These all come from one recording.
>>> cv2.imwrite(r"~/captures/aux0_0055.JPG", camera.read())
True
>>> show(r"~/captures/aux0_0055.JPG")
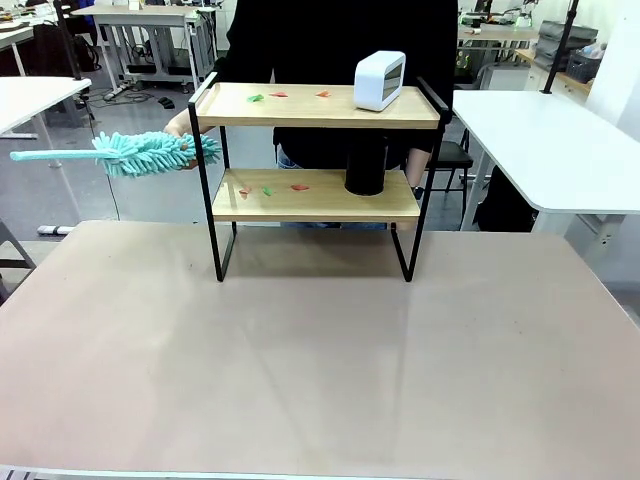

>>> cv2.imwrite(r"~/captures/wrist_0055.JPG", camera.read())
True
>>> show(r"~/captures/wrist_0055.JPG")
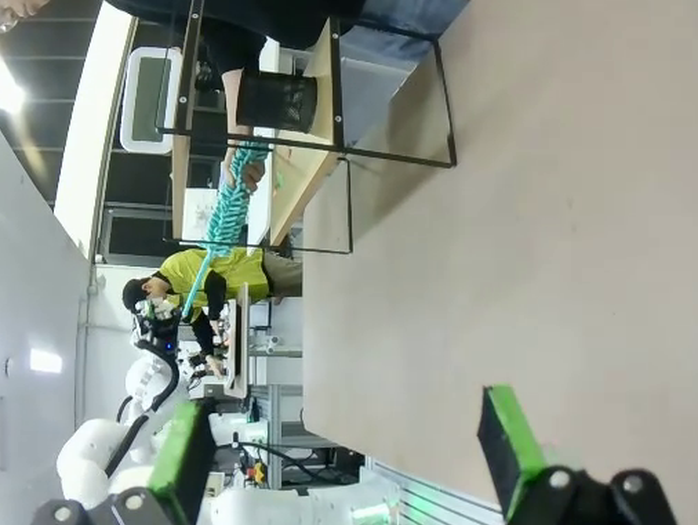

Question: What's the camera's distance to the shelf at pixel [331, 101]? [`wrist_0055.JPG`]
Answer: 567 mm

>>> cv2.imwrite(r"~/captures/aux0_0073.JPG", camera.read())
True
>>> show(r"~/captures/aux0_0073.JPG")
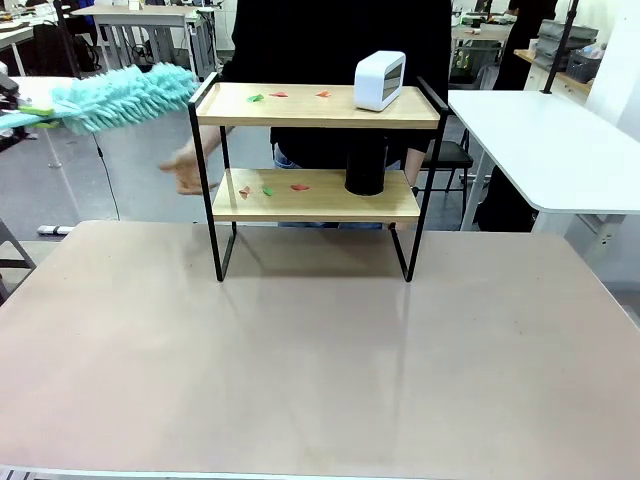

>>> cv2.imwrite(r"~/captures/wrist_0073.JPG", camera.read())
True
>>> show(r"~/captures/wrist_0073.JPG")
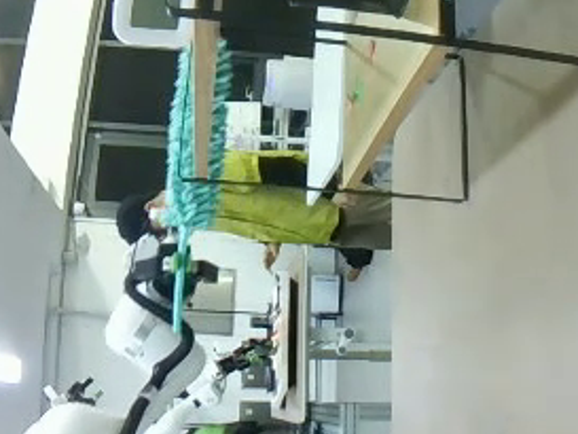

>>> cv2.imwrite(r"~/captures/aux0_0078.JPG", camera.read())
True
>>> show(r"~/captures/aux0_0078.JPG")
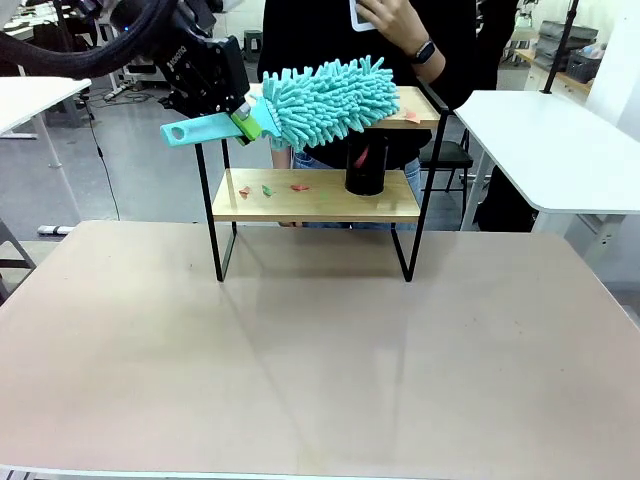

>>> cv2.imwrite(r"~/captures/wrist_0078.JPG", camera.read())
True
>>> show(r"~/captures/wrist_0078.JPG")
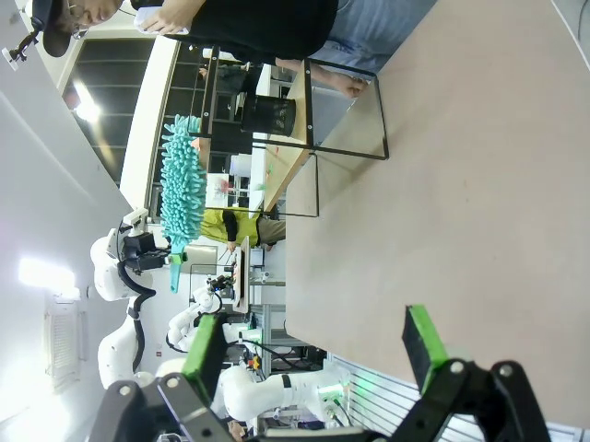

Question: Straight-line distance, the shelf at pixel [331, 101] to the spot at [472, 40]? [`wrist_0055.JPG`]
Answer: 195 mm

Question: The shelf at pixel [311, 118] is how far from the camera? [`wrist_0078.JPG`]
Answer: 560 mm

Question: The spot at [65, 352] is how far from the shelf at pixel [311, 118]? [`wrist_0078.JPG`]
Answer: 3265 mm

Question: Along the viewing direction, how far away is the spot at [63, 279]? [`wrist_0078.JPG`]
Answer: 2591 mm

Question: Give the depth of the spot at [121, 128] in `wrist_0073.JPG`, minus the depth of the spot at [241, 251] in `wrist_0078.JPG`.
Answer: 2938 mm

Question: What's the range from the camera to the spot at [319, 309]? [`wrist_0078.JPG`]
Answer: 908 mm

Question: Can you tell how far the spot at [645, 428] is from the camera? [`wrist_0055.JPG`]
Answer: 307 mm

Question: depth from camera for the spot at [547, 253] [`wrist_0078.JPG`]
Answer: 264 mm

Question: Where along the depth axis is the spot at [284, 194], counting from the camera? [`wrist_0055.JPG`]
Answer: 805 mm

